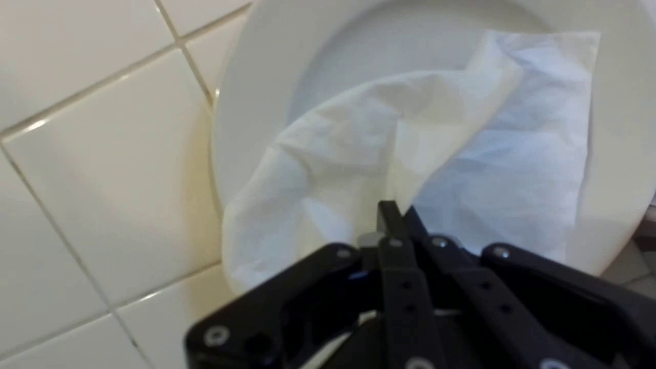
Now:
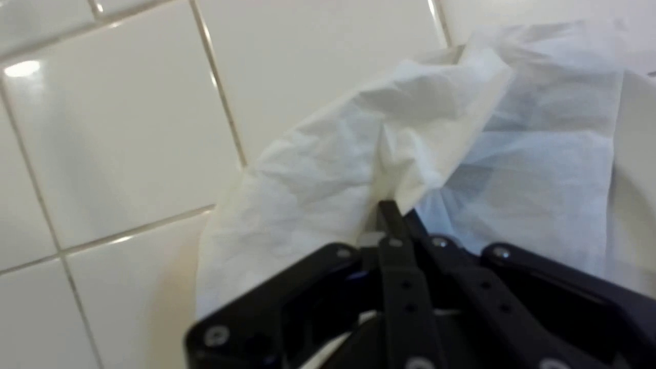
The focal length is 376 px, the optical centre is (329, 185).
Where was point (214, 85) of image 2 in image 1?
out of view
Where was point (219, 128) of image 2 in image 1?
out of view
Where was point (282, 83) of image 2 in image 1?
out of view
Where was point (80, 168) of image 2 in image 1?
out of view
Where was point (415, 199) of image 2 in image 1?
moved
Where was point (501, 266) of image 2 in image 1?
on the gripper
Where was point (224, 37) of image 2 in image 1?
out of view
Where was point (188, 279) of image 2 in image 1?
[133, 143]
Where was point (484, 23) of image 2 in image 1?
out of view
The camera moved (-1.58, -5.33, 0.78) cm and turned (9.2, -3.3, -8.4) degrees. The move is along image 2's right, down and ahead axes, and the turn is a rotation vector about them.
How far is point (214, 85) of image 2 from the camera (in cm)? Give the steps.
Same point in image 1: out of view, so can't triangulate
Estimated depth ≈ 18.7 cm
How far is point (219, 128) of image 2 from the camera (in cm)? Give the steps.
Same point in image 1: out of view, so can't triangulate
Estimated depth ≈ 18.9 cm
